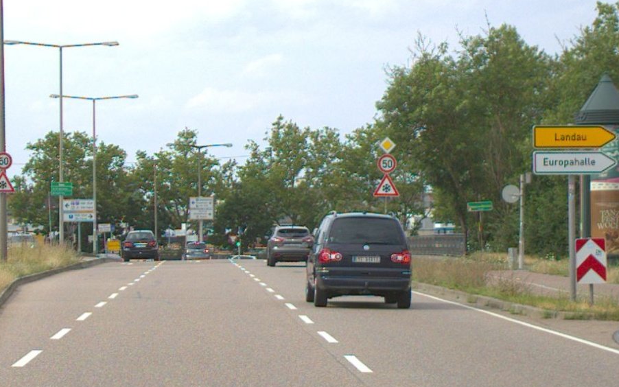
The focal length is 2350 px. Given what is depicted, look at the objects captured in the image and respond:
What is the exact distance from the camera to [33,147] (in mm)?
79390

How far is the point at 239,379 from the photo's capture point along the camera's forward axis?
22.1 meters

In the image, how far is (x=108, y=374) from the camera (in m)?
22.5

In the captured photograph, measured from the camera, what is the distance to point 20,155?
7953 cm

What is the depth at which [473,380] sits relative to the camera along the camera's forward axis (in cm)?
2260

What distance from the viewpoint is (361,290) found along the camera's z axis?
1670 inches

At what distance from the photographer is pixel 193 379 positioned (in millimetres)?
21995

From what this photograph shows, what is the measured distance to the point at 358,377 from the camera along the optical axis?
22652 millimetres

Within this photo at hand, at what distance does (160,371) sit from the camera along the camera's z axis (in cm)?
2300
